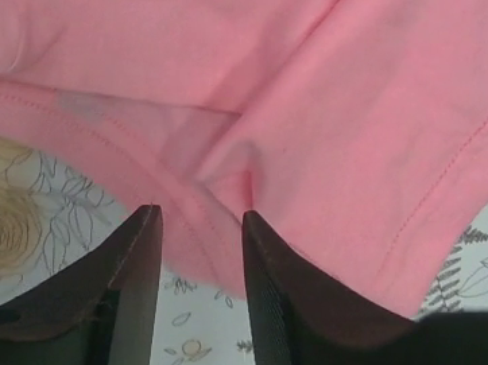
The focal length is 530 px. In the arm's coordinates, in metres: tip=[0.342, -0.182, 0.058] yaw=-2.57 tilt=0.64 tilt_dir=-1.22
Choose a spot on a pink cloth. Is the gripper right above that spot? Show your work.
Pink cloth: pixel (318, 28)
Going straight down, the gripper lands at: (181, 178)
Offset right in the picture ≈ 0.045 m
Offset up in the picture ≈ 0.052 m
Picture right, in the arm's axes = (cos(yaw), sin(yaw)) = (cos(-2.57), sin(-2.57)) = (-0.841, -0.541)
Picture up, in the arm's axes = (-sin(yaw), cos(yaw)) = (0.541, -0.841)
Move = offset right × picture right + offset up × picture up = 0.045 × (-0.841, -0.541) + 0.052 × (0.541, -0.841) = (-0.010, -0.068) m
New position = tip + move = (0.342, -0.182) + (-0.010, -0.068) = (0.332, -0.250) m
Length of the move = √((-0.010)² + (-0.068)²) = 0.069 m
Lined up (within 0.02 m)? 0.069 ≥ 0.02, so no
